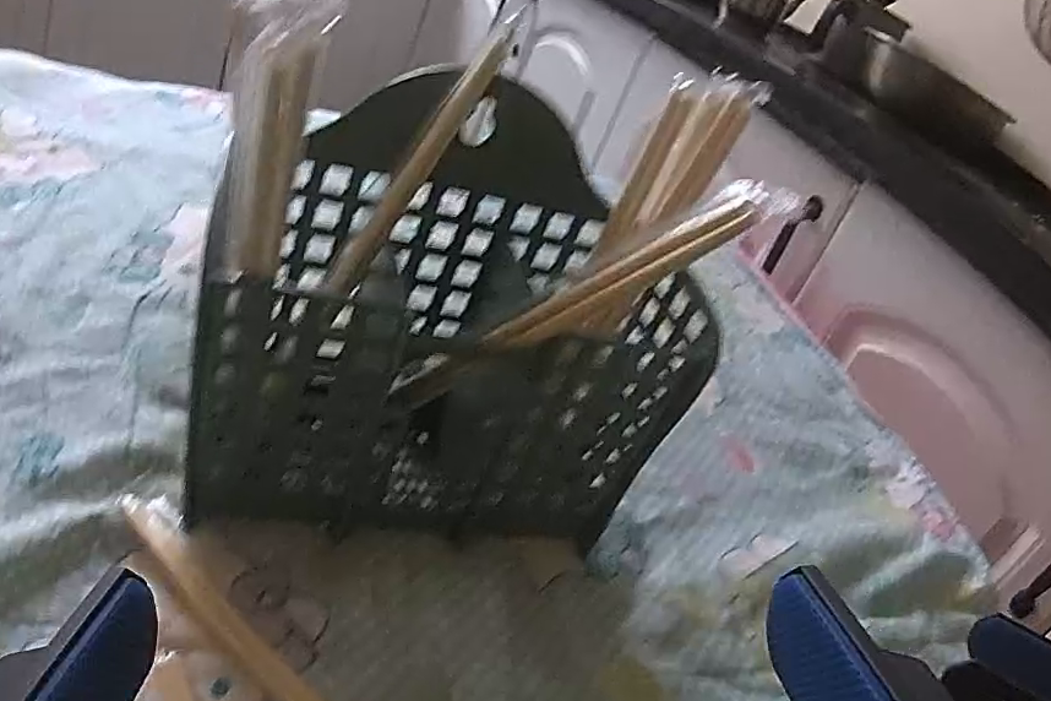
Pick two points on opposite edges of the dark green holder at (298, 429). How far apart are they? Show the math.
Real size: about 14.9 cm
Edge pixels: (443, 531), (470, 145)
Size in the image = sqrt((470 - 443)^2 + (531 - 145)^2) = 387 px
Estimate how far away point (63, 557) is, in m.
0.23
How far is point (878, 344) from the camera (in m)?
0.58
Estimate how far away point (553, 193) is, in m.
0.29
